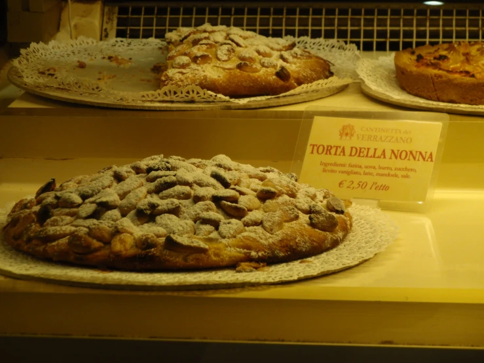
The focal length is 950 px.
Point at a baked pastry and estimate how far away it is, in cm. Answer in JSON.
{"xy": [179, 218], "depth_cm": 63.8}
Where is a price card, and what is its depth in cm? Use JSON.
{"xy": [372, 156], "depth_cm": 76.3}
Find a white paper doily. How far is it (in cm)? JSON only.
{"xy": [139, 78], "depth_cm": 95.4}
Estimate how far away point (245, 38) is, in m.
0.958
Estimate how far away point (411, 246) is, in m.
0.685
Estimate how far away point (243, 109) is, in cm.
85.3
